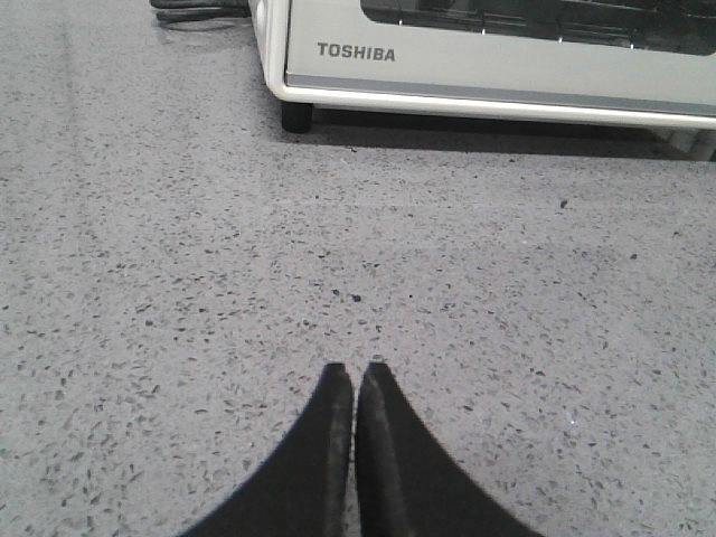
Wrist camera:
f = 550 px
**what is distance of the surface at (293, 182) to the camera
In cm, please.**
27.2 centimetres

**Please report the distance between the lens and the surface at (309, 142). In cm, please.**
30.8 centimetres

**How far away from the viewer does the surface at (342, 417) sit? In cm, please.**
8.8 centimetres

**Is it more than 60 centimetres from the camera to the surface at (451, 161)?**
No

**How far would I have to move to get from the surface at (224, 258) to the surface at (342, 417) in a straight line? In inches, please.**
5.6 inches

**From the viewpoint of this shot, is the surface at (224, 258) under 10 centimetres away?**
No

